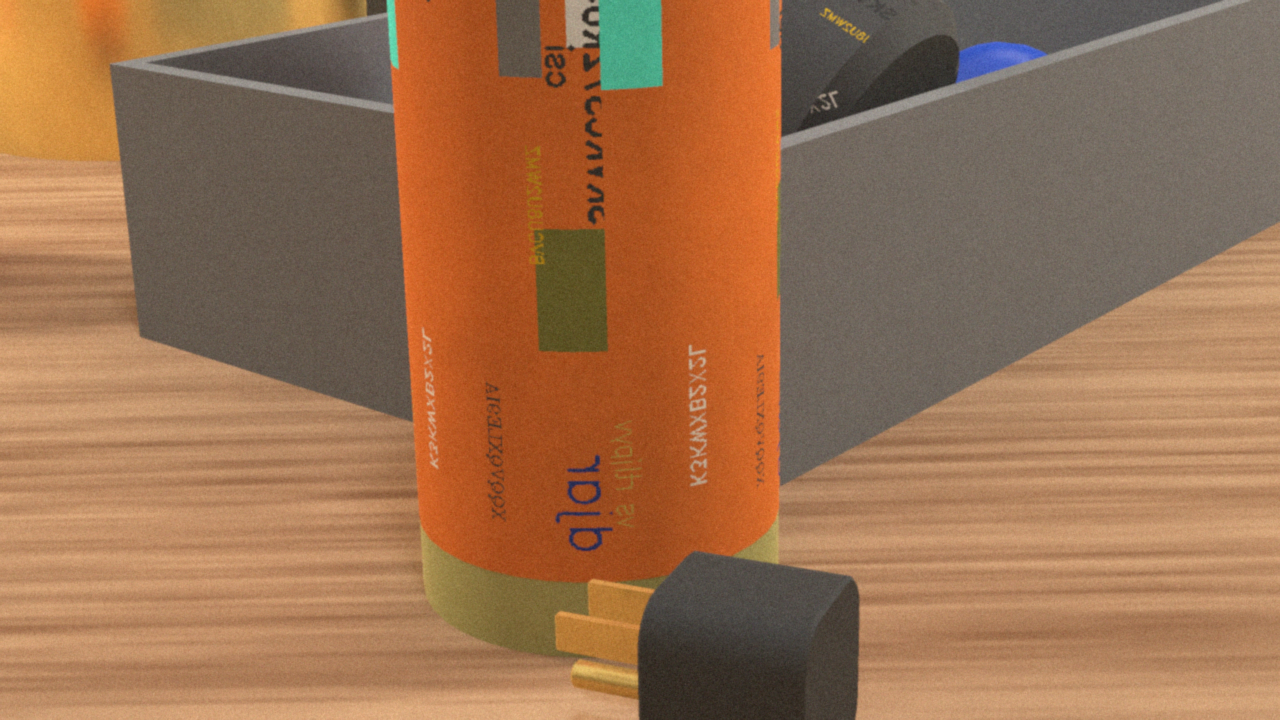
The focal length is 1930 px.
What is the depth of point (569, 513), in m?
0.339
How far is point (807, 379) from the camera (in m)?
0.421
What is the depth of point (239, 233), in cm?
48.6
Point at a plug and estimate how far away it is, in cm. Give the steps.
Pixel: (723, 642)
Edges: (556, 635), (858, 635)
Span in the image = 858 - 556 = 302 px
Physical span ≈ 4.8 cm
Distance from the camera = focal length * physical span / span in the image = 1930 * 4.8 / 302 = 30.7 cm
